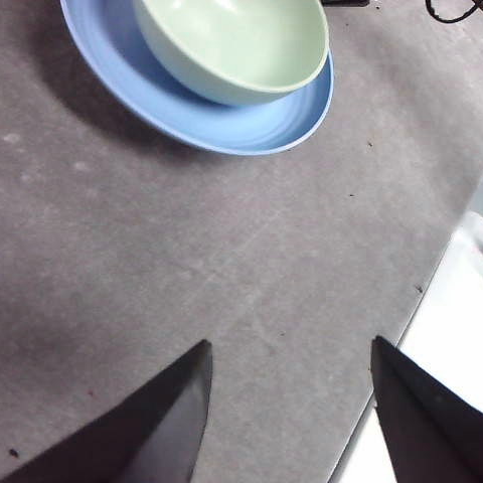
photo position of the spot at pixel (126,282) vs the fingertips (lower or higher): higher
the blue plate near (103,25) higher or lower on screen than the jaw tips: higher
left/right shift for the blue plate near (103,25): 5.7 inches to the left
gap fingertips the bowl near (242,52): 13.0 inches
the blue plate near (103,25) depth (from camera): 13.7 inches
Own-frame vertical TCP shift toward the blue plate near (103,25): up
